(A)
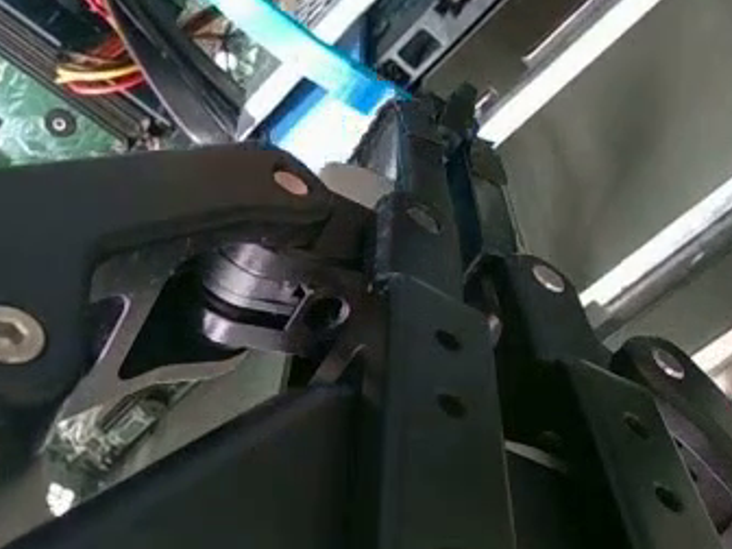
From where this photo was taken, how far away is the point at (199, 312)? About 10.7 centimeters.
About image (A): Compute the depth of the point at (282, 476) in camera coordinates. About 7.5 centimeters.
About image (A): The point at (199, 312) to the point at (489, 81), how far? About 9.3 centimeters.
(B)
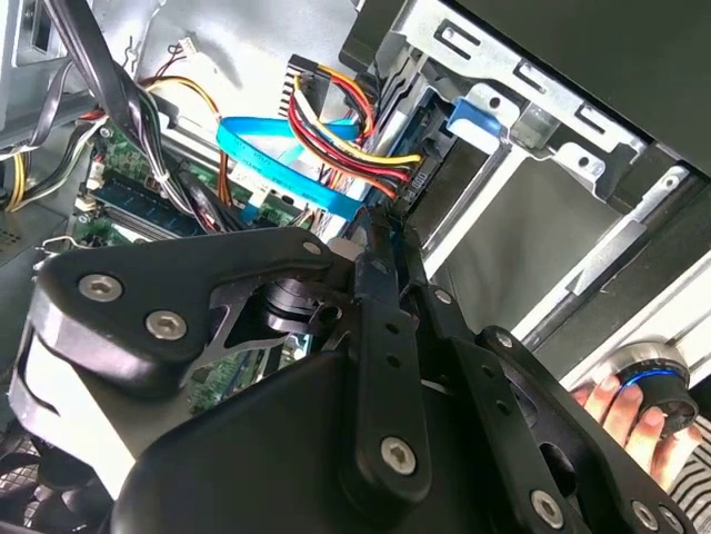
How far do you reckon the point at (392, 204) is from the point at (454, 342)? About 7.0 centimeters.
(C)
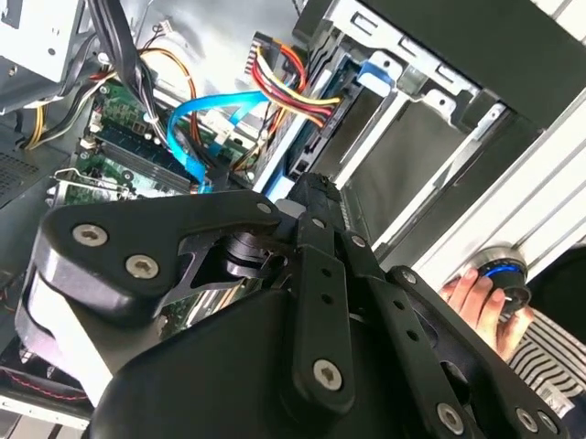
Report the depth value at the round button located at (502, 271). About 41.4 centimeters.
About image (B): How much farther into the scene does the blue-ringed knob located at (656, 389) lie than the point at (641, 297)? About 20.4 centimeters.
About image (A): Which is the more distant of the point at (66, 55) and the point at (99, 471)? The point at (99, 471).
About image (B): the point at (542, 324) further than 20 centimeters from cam No.
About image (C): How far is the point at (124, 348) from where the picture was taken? About 6.4 centimeters.
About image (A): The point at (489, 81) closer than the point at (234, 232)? No.
